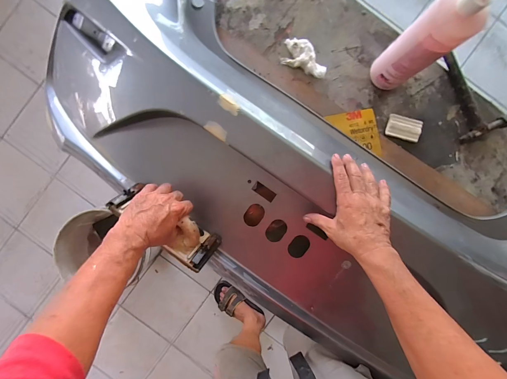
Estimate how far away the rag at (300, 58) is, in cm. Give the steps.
Edge pixels: (280, 58), (325, 76)
True size ≈ 10.9 cm
Size in pixels = sqrt((325 - 280)^2 + (76 - 58)^2) = 48 px
Focal length ≈ 260 px
Depth = focal length * true size / size in pixels = 260 * 10.9 / 48 = 59.0 cm
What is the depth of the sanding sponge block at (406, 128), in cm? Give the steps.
Edge pixels: (386, 123), (421, 132)
True size ≈ 8.2 cm
Size in pixels = sqrt((421 - 386)^2 + (132 - 123)^2) = 36 px
Depth = focal length * true size / size in pixels = 260 * 8.2 / 36 = 59.2 cm
